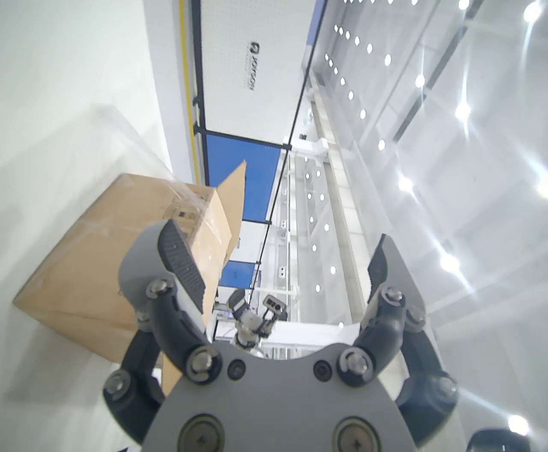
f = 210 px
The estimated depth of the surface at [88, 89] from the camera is 23.5 cm.
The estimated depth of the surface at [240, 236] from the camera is 376.2 cm.
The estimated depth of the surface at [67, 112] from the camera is 21.4 cm.
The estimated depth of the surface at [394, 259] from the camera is 9.8 cm.
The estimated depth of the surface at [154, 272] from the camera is 7.8 cm.
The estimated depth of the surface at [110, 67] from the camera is 26.1 cm.
